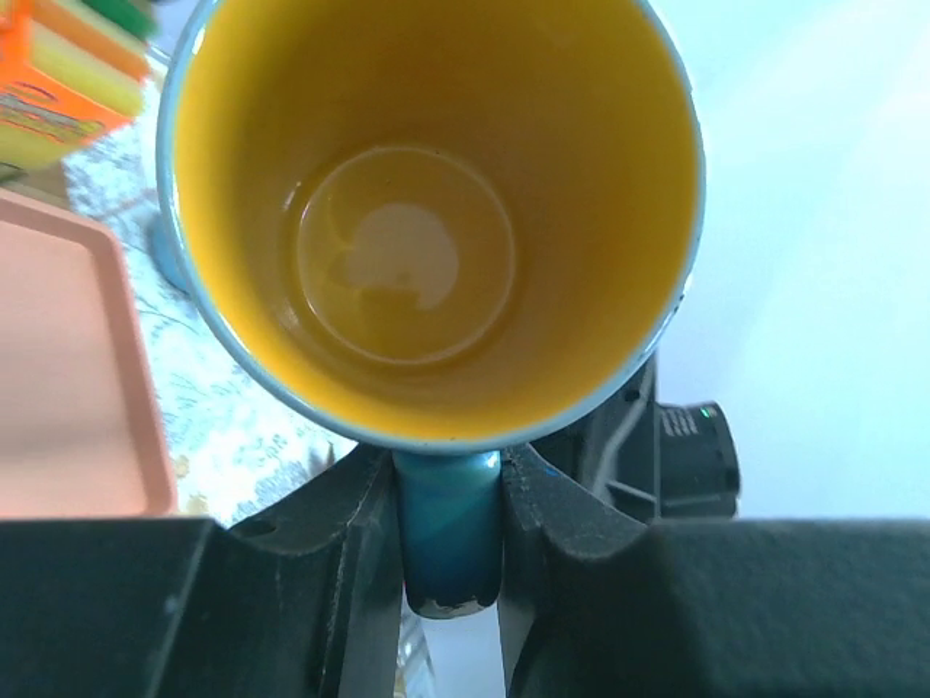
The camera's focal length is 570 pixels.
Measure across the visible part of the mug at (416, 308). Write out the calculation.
Real span ≈ 7.0 cm
Edge pixels: (199, 308), (674, 308)
Span in the image = 674 − 199 = 475 px
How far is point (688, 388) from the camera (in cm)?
71.9
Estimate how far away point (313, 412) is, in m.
0.078
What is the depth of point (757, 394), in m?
0.698
